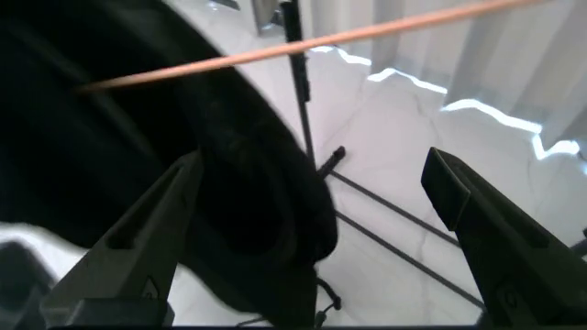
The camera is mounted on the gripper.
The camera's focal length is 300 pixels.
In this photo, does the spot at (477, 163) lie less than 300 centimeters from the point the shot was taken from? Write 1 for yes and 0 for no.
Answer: 1
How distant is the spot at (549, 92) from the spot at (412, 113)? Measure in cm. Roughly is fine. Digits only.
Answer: 49
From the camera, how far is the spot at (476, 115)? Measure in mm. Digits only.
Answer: 1299
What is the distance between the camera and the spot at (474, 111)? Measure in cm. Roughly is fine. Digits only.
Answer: 131
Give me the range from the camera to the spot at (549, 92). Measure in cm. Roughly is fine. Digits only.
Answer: 110
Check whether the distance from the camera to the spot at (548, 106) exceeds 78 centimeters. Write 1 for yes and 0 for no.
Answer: 1
